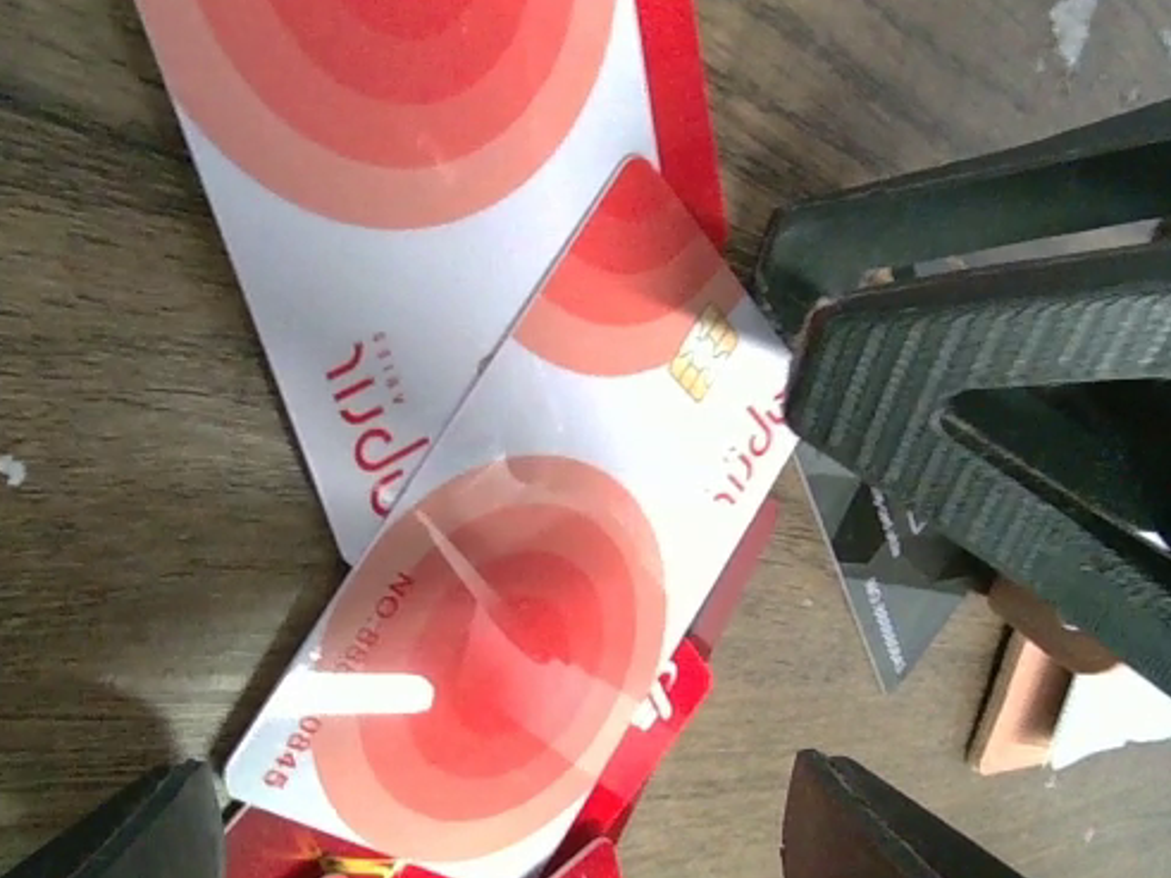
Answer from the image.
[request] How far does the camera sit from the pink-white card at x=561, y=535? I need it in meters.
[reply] Roughly 0.119 meters from the viewpoint.
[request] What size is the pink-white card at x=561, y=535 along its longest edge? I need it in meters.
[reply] Around 0.086 meters, longest side.
